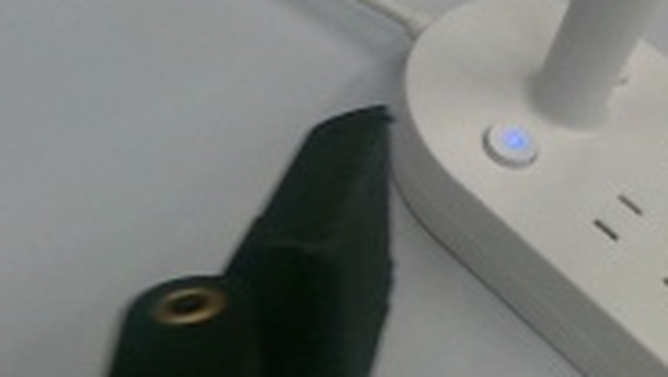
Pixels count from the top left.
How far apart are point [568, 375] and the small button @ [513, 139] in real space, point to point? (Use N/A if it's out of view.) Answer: 0.068 m
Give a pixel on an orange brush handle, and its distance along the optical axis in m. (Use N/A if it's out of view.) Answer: N/A
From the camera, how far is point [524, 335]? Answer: 0.223 m
